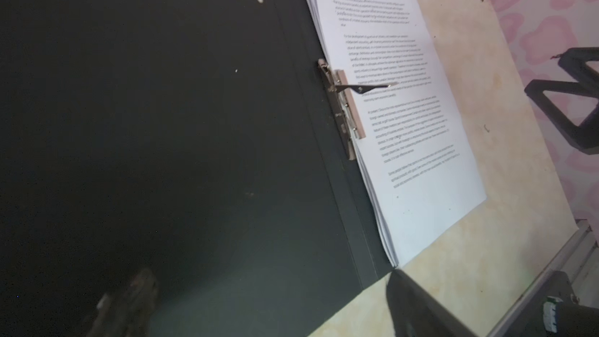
- Along the gripper's pointing direction, would the black cover at pixel (133,134) lie beyond a 20 cm advance? Reply YES or NO.
- NO
- Determine the vertical component, in the gripper camera image, of the black cover at pixel (133,134)'s offset from the gripper's pointing line. Use cm.
- up: 2.2 cm
- The black cover at pixel (133,134), left of the hand or right of it?
- left
